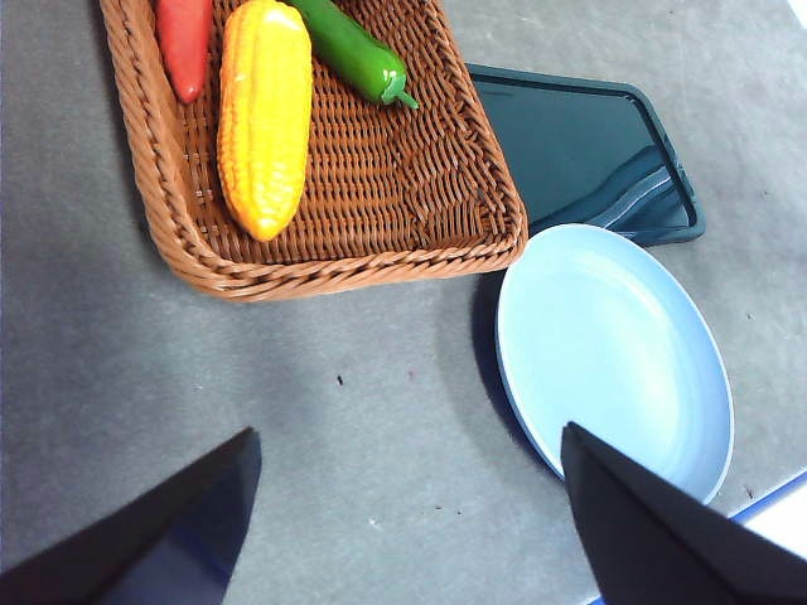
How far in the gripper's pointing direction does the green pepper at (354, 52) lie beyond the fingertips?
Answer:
27.2 cm
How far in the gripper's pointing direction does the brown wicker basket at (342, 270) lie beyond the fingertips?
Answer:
14.1 cm
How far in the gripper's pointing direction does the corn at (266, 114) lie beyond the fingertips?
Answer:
18.9 cm
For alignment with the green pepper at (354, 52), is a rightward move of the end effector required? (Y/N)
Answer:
N
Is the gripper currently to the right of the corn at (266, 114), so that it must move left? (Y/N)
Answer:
Y
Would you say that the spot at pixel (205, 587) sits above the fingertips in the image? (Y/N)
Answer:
N
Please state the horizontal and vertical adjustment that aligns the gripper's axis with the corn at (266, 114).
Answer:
left by 7.2 cm; up by 5.9 cm
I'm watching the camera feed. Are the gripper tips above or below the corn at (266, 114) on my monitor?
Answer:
below
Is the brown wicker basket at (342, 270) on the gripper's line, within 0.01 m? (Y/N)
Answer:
N
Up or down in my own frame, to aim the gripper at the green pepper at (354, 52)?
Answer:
up
